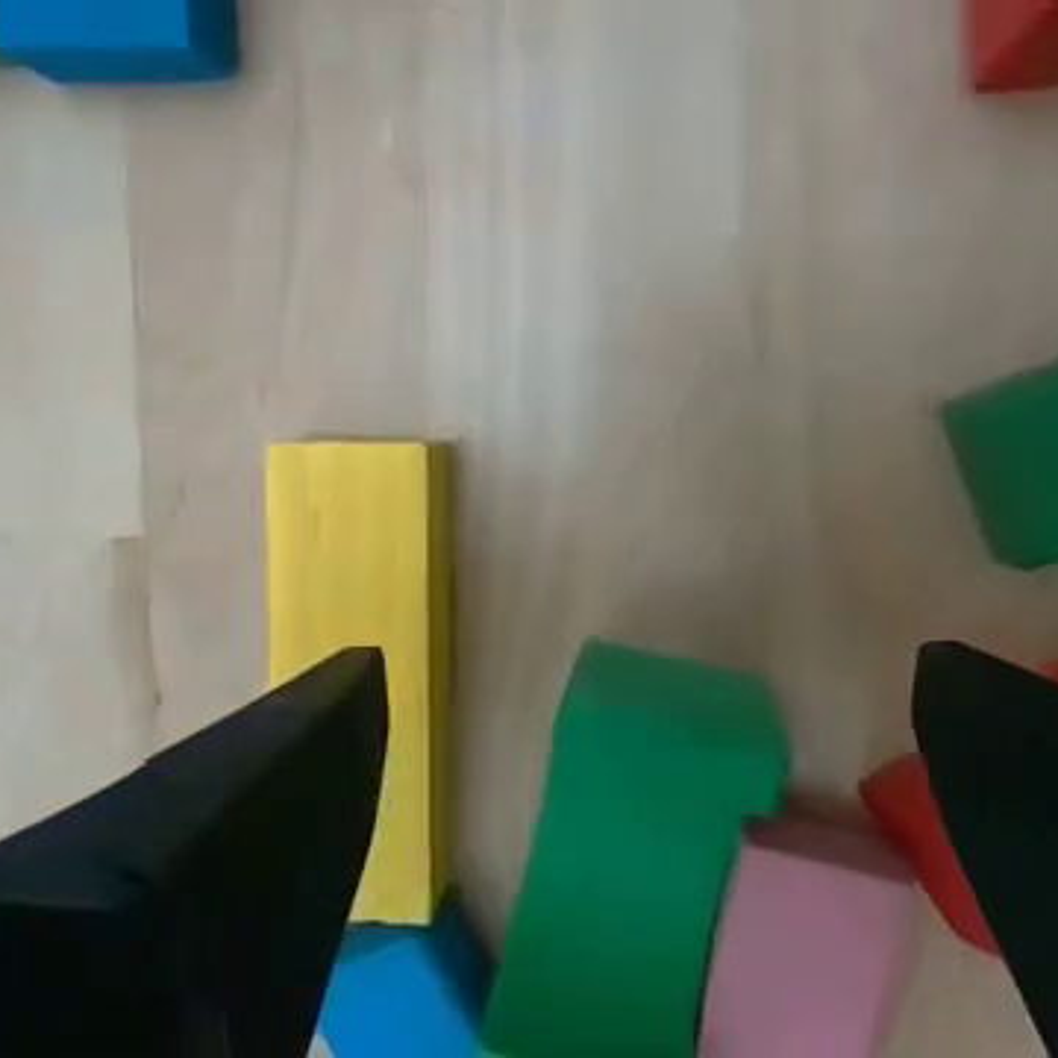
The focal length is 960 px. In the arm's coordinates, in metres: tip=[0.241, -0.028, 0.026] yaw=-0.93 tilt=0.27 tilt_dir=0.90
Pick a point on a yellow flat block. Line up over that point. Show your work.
Yellow flat block: at (354, 542)
Where the gripper would land: (645, 649)
Error right in the picture ≈ -0.040 m
Error up in the picture ≈ 0.016 m
Picture right, in the arm's axes = (cos(yaw), sin(yaw)) = (cos(-0.93), sin(-0.93)) = (0.598, -0.802)
Picture up, in the arm's axes = (-sin(yaw), cos(yaw)) = (0.802, 0.598)
Move = error right × picture right + error up × picture up = -0.040 × (0.598, -0.802) + 0.016 × (0.802, 0.598) = (-0.011, 0.042) m
New position = tip + move = (0.241, -0.028) + (-0.011, 0.042) = (0.230, 0.014) m
Distance to move = √((-0.011)² + 0.042²) = 0.043 m
Lined up before the move (within 0.02 m)? 0.043 ≥ 0.02, so no
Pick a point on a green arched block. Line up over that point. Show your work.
Green arched block: at (624, 839)
Where the gripper would land: (645, 649)
Error right in the picture ≈ -0.002 m
Error up in the picture ≈ -0.025 m
Picture right, in the arm's axes = (cos(yaw), sin(yaw)) = (cos(-0.93), sin(-0.93)) = (0.598, -0.802)
Picture up, in the arm's axes = (-sin(yaw), cos(yaw)) = (0.802, 0.598)
Move = error right × picture right + error up × picture up = -0.002 × (0.598, -0.802) + (-0.025) × (0.802, 0.598) = (-0.021, -0.013) m
New position = tip + move = (0.241, -0.028) + (-0.021, -0.013) = (0.220, -0.041) m
Distance to move = √((-0.021)² + (-0.013)²) = 0.025 m
Lined up before the move (within 0.02 m)? 0.025 ≥ 0.02, so no
